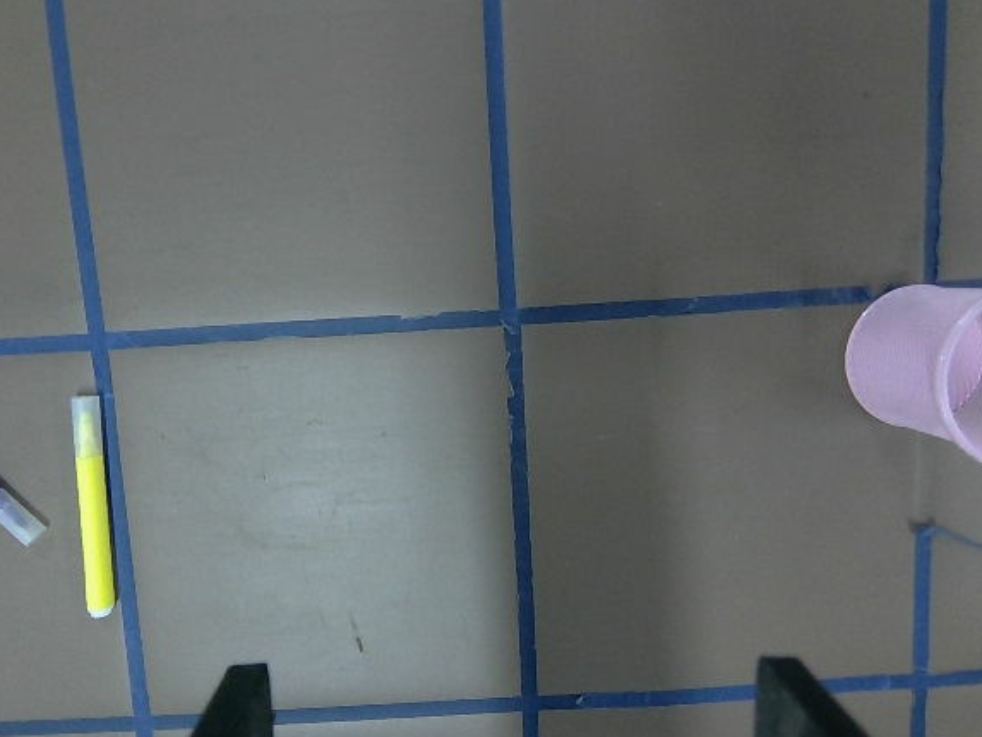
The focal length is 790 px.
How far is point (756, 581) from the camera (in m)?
0.481
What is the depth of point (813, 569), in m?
0.479
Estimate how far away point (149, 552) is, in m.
0.480
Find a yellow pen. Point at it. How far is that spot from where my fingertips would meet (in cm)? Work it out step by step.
Where the fingertips would meet: pixel (508, 677), depth ≈ 16.0 cm
Yellow pen: pixel (86, 407), depth ≈ 46.0 cm
Forward = object depth - fingertip depth = 46.0 - 16.0 = 30.0 cm
Right of the fingertips ≈ -22.1 cm
Down from the fingertips ≈ -4.9 cm
Distance = √(forward² + right² + down²) = √(30.0² + (-22.1)² + (-4.9)²) = 37.6 cm
